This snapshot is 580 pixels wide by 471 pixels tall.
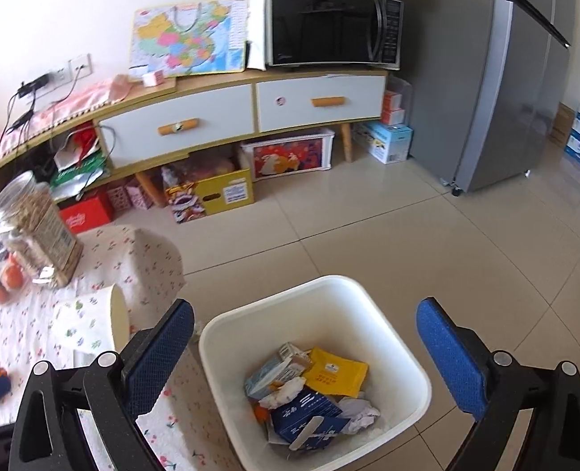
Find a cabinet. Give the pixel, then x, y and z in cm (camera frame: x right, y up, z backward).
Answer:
(218, 113), at (-22.0, 36.2, -74.9)

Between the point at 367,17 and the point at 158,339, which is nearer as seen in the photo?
the point at 158,339

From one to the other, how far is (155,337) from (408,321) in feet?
2.081

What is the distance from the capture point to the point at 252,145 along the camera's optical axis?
91.7 centimetres

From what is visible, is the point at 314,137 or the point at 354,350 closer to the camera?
the point at 354,350

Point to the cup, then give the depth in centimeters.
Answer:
(88, 323), 21.3 centimeters

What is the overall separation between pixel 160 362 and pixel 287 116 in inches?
34.36

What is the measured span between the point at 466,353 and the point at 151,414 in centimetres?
26.7

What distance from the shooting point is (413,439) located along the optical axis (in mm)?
393

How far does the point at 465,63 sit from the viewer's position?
64.6 cm

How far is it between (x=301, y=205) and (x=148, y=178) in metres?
0.531

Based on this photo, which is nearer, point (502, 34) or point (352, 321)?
point (352, 321)

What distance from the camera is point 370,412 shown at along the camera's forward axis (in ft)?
1.187

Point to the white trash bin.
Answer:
[329,318]

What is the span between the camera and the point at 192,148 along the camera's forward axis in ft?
2.599

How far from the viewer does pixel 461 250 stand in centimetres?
74.2

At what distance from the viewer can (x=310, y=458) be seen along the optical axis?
1.194ft

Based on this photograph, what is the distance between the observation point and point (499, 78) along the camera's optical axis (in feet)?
1.830

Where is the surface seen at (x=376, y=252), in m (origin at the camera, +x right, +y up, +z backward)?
(0.244, -0.050, -0.756)

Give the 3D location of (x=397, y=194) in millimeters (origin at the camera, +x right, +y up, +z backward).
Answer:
(395, 150, -948)
